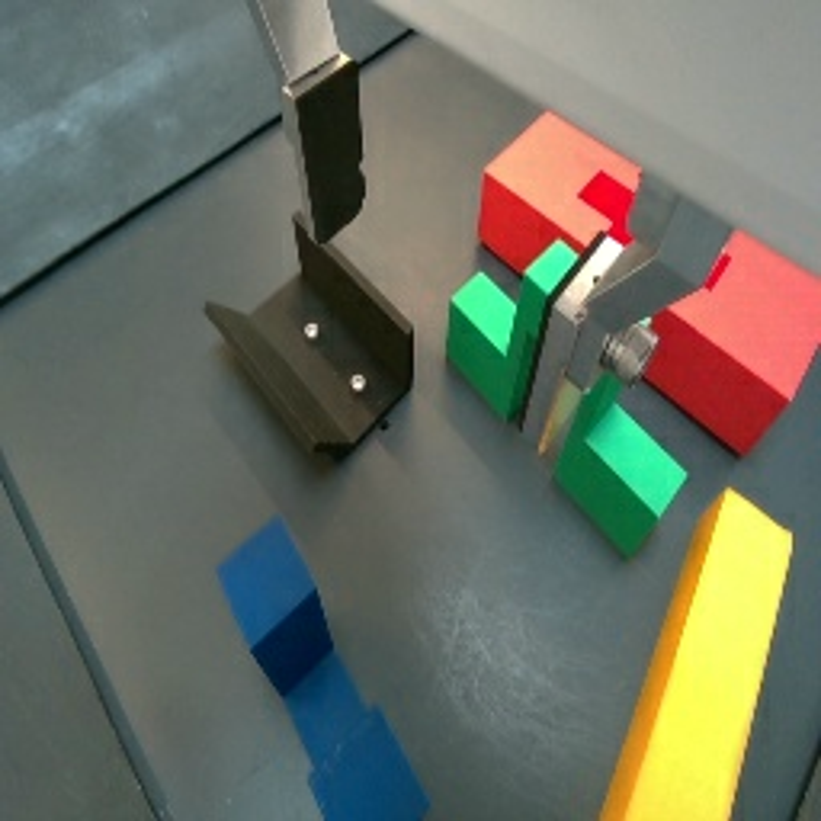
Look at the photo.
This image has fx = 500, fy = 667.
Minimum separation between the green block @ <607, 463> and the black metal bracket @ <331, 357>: 0.103 m
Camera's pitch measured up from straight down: 34°
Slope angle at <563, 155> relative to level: 0°
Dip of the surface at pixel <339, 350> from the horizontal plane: 1°
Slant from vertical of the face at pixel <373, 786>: 89°
